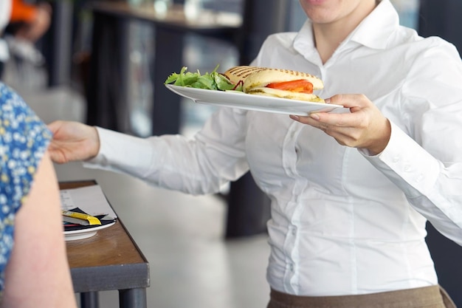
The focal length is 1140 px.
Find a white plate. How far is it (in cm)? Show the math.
Pixel: (251, 100)
Endpoints: (167, 87), (342, 106)
Span in pixels = sqrt((342 - 167)**2 + (106 - 87)**2) = 176 px
Real span ~ 28.4 cm
Distance from the camera = focal length * real span / span in pixels = 1140 * 28.4 / 176 = 184.0 cm
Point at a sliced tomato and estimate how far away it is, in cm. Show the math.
Pixel: (293, 86)
Endpoints: (266, 85), (312, 86)
Span in pixels = sqrt((312 - 266)**2 + (86 - 85)**2) = 46 px
Real span ~ 7.8 cm
Distance from the camera = focal length * real span / span in pixels = 1140 * 7.8 / 46 = 193.3 cm
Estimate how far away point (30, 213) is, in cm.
149.8
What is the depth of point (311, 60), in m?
2.206
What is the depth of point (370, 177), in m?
2.066
